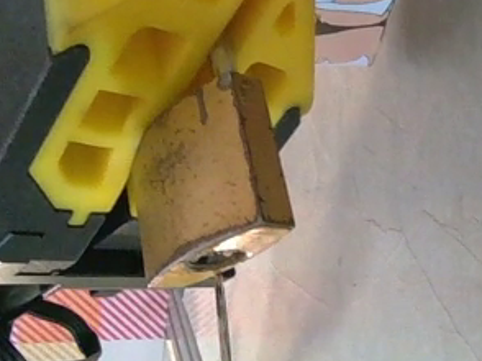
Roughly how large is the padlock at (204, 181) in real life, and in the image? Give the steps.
True size ≈ 2.9 cm
Opposite edges: (185, 95), (225, 270)
Size in the image = sqrt((225 - 185)^2 + (270 - 95)^2) = 180 px
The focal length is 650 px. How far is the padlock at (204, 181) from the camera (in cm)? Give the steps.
Depth = focal length * true size / size in the image = 650 * 2.9 / 180 = 10.5 cm
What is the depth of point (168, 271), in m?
0.10
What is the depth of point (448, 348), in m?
0.20
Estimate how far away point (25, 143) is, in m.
0.10
